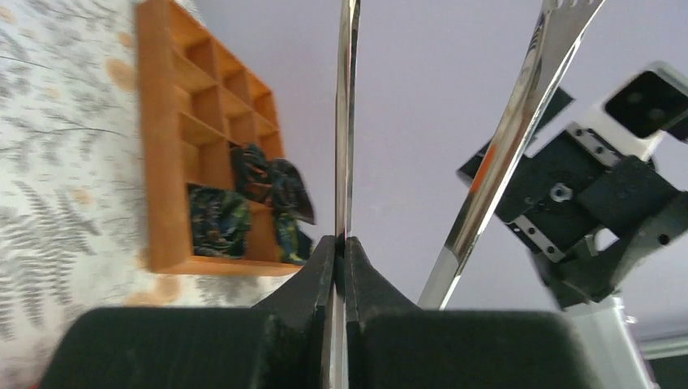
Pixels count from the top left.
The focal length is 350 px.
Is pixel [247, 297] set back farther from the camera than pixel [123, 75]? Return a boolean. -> True
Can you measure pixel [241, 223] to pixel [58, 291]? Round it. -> 7 inches
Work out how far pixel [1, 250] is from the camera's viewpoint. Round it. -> 9 inches
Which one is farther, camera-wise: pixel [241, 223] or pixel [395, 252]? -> Pixel [395, 252]
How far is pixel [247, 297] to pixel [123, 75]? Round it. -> 12 inches
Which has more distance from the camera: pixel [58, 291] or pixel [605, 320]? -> Pixel [605, 320]
